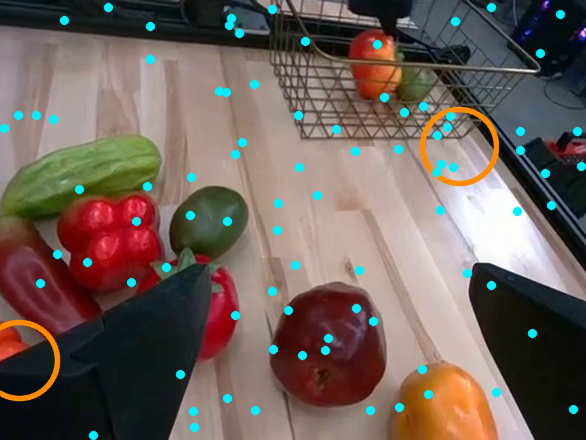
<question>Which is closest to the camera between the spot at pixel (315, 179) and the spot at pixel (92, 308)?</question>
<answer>The spot at pixel (92, 308).</answer>
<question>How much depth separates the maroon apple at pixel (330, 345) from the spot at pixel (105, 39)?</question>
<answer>26.5 cm.</answer>
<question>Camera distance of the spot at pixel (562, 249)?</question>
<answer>43.1 cm.</answer>
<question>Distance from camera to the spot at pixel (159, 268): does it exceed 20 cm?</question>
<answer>Yes.</answer>
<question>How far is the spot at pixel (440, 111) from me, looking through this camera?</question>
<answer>55.9 cm.</answer>
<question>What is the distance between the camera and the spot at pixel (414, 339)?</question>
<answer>32.5 cm.</answer>
